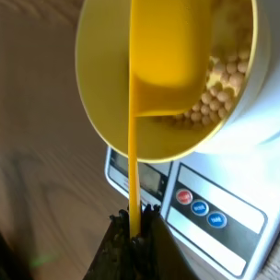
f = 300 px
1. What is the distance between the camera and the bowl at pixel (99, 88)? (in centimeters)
19.7 centimeters
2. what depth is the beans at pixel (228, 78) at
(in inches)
6.4 inches
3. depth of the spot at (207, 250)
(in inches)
8.5 inches
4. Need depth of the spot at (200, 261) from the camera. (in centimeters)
23.9 centimeters
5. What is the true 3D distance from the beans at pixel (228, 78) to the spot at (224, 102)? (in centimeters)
1.4 centimeters
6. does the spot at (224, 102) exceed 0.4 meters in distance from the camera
no
